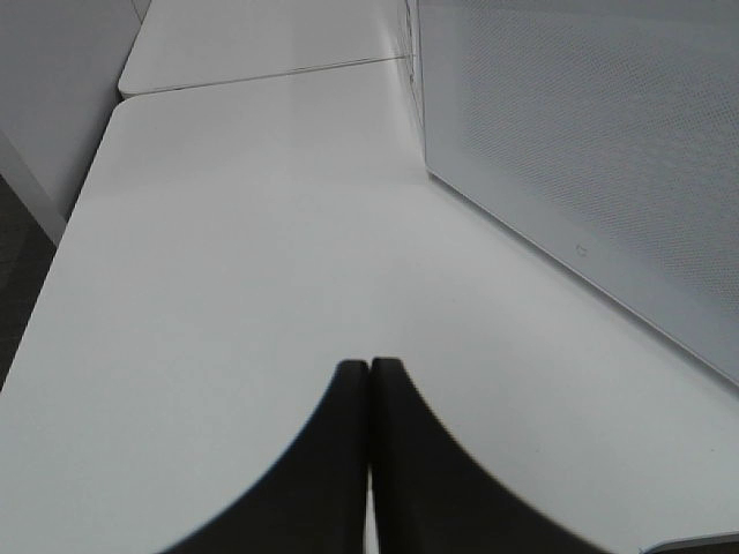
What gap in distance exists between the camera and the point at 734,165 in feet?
0.953

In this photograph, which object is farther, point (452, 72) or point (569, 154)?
point (452, 72)

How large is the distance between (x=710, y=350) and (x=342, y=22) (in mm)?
656

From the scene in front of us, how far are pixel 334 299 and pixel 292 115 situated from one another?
0.948 ft

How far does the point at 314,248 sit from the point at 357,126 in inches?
7.46

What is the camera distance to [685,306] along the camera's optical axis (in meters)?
0.370

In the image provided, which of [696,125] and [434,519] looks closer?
[434,519]

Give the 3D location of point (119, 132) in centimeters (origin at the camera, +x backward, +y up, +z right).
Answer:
(-68.6, 14.3, -29.6)

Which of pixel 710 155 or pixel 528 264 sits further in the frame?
pixel 528 264

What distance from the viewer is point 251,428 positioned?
393mm

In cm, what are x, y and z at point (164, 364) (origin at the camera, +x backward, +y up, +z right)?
(-44.0, -8.6, -15.6)

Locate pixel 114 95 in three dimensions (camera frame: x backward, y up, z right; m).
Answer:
(-0.767, 0.209, -0.337)

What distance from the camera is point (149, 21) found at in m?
0.905

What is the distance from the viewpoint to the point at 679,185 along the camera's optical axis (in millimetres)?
324

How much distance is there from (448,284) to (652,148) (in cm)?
18.5

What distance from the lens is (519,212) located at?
46.9 cm

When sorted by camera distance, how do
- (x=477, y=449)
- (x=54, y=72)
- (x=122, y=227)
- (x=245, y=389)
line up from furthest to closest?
(x=54, y=72) > (x=122, y=227) > (x=245, y=389) > (x=477, y=449)

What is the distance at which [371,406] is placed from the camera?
3.80 inches

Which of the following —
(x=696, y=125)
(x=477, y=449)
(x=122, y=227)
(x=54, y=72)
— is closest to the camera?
(x=696, y=125)

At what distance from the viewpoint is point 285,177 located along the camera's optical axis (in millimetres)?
587

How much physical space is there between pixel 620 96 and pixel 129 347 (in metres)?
0.393

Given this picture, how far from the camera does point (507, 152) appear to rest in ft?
1.438

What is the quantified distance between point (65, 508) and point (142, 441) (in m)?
0.059
